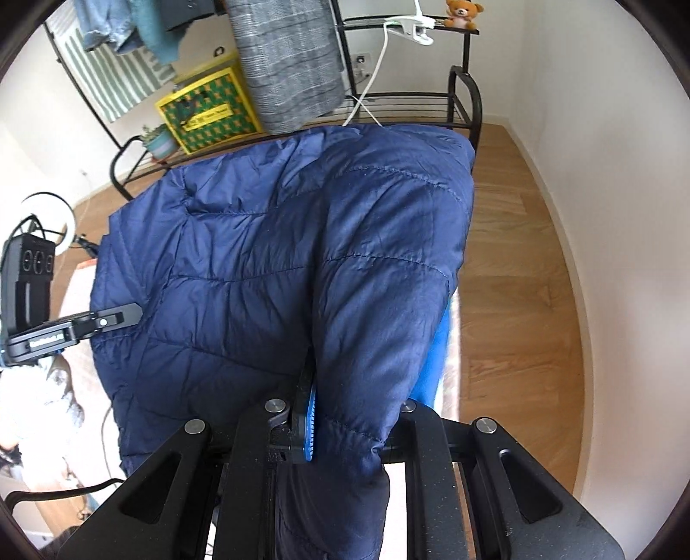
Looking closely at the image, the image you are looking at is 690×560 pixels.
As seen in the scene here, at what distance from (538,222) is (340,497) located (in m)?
1.04

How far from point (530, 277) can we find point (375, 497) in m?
0.85

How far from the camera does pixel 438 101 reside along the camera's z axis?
701 mm

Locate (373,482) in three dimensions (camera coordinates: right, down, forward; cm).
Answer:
(1.1, 6.6, 7.0)

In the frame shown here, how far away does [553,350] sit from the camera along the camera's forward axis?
56.5 centimetres

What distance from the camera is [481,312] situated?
2.173 feet

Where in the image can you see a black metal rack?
(464, 97)

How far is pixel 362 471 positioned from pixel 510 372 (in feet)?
2.30

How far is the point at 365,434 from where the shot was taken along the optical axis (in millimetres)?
73

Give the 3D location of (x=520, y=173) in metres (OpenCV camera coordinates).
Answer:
(0.757, -0.473, 0.833)

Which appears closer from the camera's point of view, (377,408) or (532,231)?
(377,408)

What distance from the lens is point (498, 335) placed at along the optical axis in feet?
2.05

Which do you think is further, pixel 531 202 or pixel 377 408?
pixel 531 202

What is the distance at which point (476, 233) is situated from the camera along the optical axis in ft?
2.52

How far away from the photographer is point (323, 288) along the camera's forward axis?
0.11 m

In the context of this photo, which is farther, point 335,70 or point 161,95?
point 161,95

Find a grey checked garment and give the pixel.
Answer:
[284, 60]

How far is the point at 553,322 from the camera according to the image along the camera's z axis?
1.961 feet

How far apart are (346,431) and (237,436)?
0.04 m

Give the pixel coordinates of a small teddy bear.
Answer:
[462,13]
